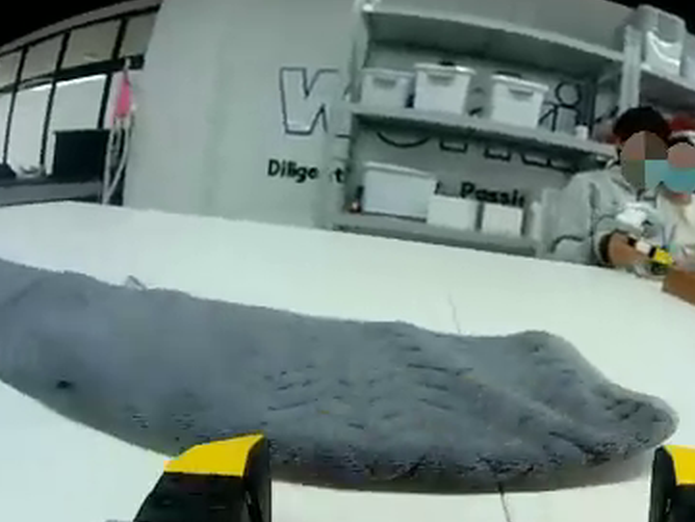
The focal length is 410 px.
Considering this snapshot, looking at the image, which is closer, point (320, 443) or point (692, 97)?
point (320, 443)

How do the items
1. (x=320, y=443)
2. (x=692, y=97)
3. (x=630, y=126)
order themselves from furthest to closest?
(x=692, y=97) → (x=630, y=126) → (x=320, y=443)

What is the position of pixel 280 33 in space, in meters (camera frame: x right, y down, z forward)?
(-0.556, -1.565, 2.532)

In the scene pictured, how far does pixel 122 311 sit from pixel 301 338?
13.0cm

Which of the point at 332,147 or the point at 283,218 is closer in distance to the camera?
the point at 332,147

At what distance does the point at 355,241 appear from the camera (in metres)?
0.832

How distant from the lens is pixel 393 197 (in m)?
2.213

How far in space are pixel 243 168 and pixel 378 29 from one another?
126.7cm

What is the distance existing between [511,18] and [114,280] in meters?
2.852

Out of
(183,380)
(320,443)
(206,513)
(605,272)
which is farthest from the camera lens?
(605,272)

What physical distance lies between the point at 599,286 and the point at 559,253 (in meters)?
0.570

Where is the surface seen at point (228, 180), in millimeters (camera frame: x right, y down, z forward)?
(-853, -550, 2739)

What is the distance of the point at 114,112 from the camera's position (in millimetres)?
2431

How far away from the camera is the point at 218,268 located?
48.7 centimetres

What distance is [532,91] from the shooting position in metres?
1.757

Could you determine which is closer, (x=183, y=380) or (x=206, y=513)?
(x=206, y=513)

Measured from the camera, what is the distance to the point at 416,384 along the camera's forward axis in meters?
0.217

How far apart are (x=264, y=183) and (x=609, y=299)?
2.470m

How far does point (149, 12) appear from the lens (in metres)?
3.149

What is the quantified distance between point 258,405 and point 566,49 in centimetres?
233.1

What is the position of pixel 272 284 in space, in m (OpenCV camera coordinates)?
(-0.084, 0.025, 0.449)

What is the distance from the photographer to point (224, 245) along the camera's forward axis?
64.4cm

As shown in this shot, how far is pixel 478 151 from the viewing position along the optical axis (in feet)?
8.035
